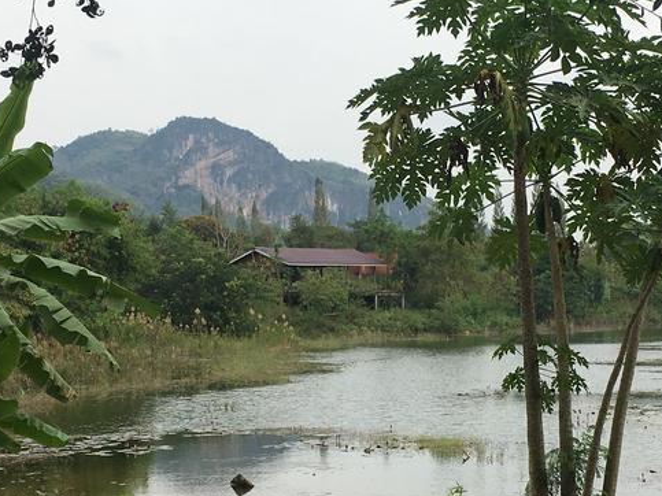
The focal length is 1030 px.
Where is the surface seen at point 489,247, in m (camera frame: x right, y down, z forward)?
(1.05, 0.00, 6.74)

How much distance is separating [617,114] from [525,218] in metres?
0.97

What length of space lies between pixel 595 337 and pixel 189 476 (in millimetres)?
34262

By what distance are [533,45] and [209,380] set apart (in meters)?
21.1

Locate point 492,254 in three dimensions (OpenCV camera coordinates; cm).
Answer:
(107, 5, 675)

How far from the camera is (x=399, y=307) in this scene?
52.0 m

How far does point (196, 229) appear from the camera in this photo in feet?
180

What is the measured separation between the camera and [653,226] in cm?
621

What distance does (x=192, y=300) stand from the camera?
3643cm

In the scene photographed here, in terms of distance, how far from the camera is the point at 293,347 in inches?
1499

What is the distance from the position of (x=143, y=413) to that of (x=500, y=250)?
45.6ft

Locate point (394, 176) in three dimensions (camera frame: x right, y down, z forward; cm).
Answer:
(38, -42, 617)

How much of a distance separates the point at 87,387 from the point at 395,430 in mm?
8353

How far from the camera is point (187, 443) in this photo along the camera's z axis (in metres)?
15.6

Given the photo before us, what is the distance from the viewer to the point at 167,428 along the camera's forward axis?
17306 mm

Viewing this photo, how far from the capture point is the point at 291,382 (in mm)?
25571

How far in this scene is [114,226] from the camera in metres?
8.27
